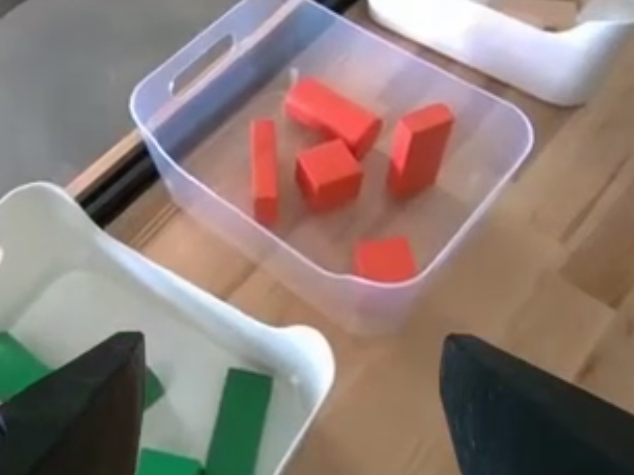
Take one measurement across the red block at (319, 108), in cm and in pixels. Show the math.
Real span: about 6.6 cm
Endpoints: (291, 91), (373, 140)
Span in the image = sqrt((373 - 291)^2 + (140 - 91)^2) = 96 px
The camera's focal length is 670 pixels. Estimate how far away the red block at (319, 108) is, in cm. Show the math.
Depth = focal length * real span / span in the image = 670 * 6.6 / 96 = 46.1 cm
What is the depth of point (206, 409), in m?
0.37
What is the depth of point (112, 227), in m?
0.44
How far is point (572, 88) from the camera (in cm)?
45.0
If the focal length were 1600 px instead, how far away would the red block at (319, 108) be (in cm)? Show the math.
Depth = focal length * real span / span in the image = 1600 * 6.6 / 96 = 110.0 cm
